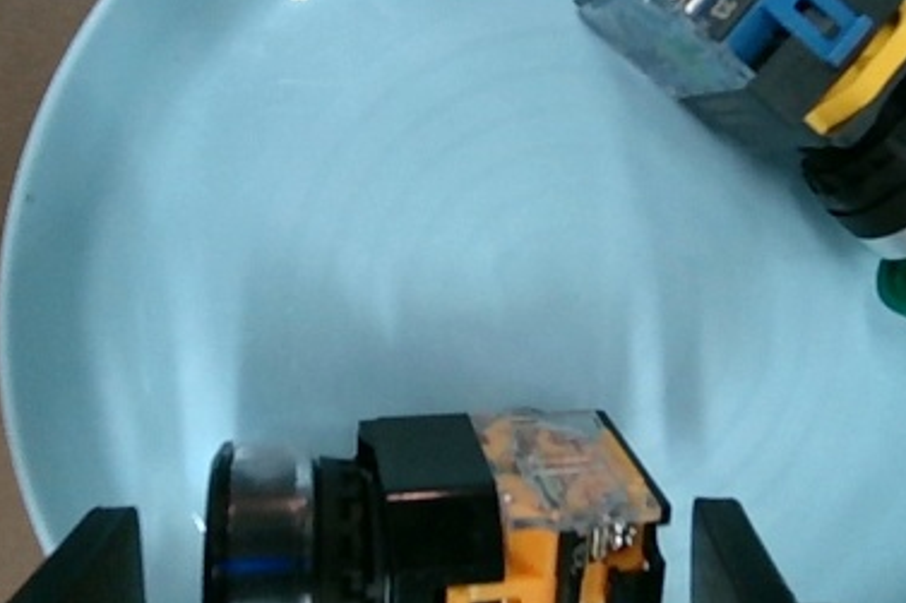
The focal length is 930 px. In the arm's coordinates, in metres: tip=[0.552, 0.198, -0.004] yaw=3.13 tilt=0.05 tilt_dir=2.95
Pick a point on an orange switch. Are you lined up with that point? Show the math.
Orange switch: at (438, 548)
Going straight down, the gripper lands at: (422, 523)
Offset right in the picture ~ 0.003 m
Offset up in the picture ~ 0.012 m (measured in the arm's xy plane; from this camera angle, the point appears below the landing spot)
Picture right, in the arm's axes = (cos(yaw), sin(yaw)) = (cos(3.13), sin(3.13)) = (-1.000, 0.012)
Picture up, in the arm's axes = (-sin(yaw), cos(yaw)) = (-0.012, -1.000)
Move = offset right * picture right + offset up * picture up = 0.003 * (-1.000, 0.012) + 0.012 * (-0.012, -1.000) = (-0.003, -0.012) m
Goal = tip + move = (0.552, 0.198) + (-0.003, -0.012) = (0.549, 0.186) m
Length of the move = sqrt((-0.003)**2 + (-0.012)**2) = 0.012 m
Lined up (within 0.02 m)? 0.012 < 0.02, so yes
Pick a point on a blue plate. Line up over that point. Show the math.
Blue plate: at (428, 210)
Going straight down, the gripper lands at: (422, 523)
Offset right in the picture ~ 0.002 m
Offset up in the picture ~ 0.055 m
Picture right, in the arm's axes = (cos(yaw), sin(yaw)) = (cos(3.13), sin(3.13)) = (-1.000, 0.012)
Picture up, in the arm's axes = (-sin(yaw), cos(yaw)) = (-0.012, -1.000)
Move = offset right * picture right + offset up * picture up = 0.002 * (-1.000, 0.012) + 0.055 * (-0.012, -1.000) = (-0.003, -0.055) m
Goal = tip + move = (0.552, 0.198) + (-0.003, -0.055) = (0.549, 0.143) m
Length of the move = sqrt((-0.003)**2 + (-0.055)**2) = 0.055 m
Lined up already (within 0.02 m)? 0.055 >= 0.02, so no
